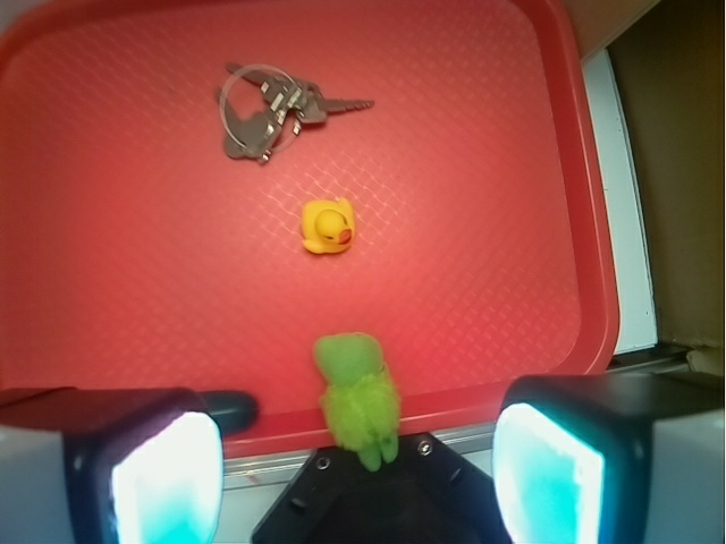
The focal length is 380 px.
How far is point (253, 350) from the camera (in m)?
0.225
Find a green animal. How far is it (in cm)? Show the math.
Pixel: (357, 397)
Edge pixels: (343, 334), (377, 469)
Size in pixels = sqrt((377 - 343)**2 + (469 - 334)**2) = 139 px
True size ~ 7.5 cm
Distance from the camera = focal length * true size / size in pixels = 380 * 7.5 / 139 = 20.5 cm
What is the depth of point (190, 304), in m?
0.222
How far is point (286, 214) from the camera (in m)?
0.227
